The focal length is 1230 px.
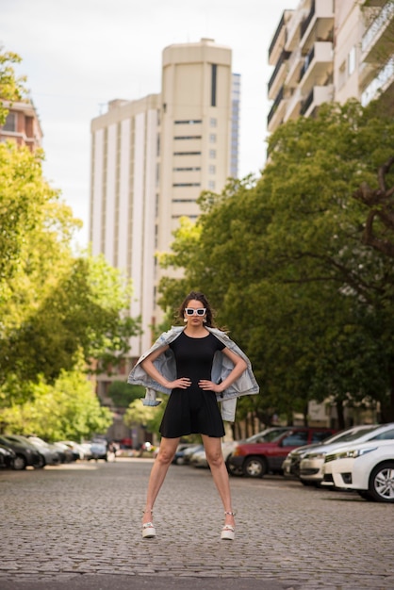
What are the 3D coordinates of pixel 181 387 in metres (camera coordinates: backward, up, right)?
(-10.04, -0.76, -0.13)

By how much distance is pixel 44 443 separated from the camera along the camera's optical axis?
193ft

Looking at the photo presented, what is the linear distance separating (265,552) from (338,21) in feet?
184

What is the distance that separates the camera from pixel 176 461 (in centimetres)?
7212

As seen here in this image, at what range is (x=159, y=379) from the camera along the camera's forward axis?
10.0 meters

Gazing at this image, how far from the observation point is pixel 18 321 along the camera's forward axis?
125 ft

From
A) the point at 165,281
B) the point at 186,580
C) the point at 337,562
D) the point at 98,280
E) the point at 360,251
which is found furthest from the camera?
the point at 98,280

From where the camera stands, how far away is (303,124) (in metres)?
36.5

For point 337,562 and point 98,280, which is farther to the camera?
point 98,280

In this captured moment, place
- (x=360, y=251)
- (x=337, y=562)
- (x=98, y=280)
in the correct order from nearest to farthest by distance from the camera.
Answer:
(x=337, y=562), (x=360, y=251), (x=98, y=280)

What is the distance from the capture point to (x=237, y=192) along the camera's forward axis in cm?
3678

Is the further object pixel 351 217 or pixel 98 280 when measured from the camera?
pixel 98 280

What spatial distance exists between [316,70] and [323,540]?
5793cm

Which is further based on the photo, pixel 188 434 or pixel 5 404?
pixel 5 404

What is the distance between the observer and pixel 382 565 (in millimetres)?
8828

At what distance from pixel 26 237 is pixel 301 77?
1596 inches

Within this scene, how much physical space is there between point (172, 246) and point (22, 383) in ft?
48.9

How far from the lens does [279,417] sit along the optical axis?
57.4 m

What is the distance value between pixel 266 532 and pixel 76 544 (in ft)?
8.13

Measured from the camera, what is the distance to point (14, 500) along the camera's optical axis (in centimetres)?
1702

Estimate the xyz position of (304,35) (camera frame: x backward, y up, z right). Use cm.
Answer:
(-6988, 1480, 615)

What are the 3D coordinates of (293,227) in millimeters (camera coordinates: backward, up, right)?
(-31547, 1734, 2486)

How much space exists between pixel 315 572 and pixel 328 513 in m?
7.70
